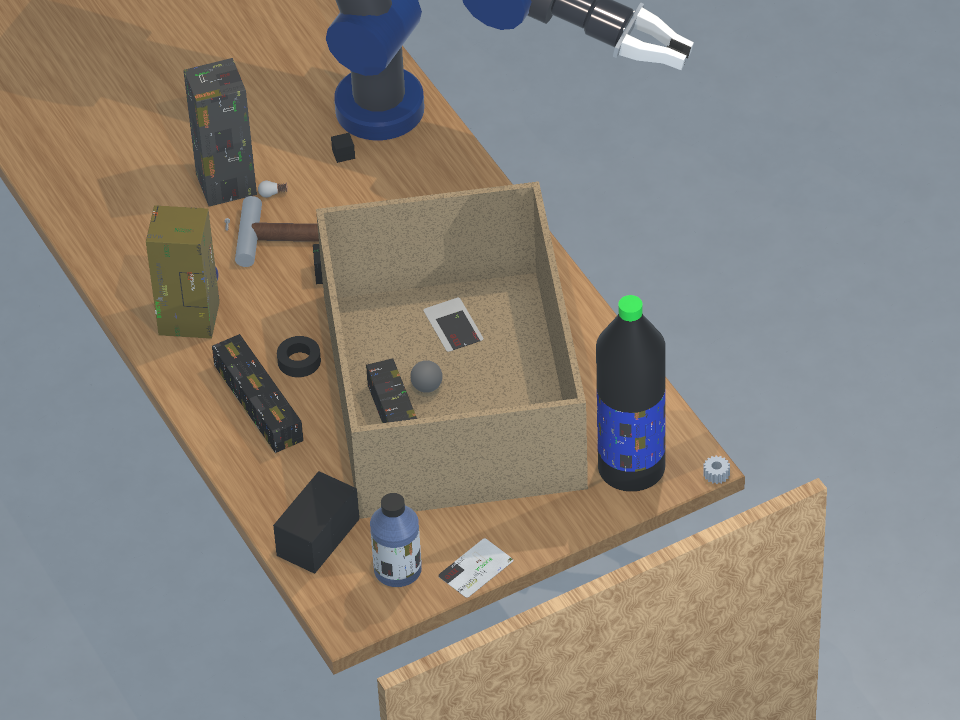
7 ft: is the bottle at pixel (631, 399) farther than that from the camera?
Yes.

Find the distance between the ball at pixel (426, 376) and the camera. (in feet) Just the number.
17.2

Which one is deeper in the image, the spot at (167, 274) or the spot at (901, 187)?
spot at (901, 187)

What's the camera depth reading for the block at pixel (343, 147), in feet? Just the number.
18.3

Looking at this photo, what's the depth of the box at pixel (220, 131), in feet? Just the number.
17.8

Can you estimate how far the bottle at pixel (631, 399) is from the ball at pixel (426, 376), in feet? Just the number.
1.1

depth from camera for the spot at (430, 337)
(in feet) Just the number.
17.6

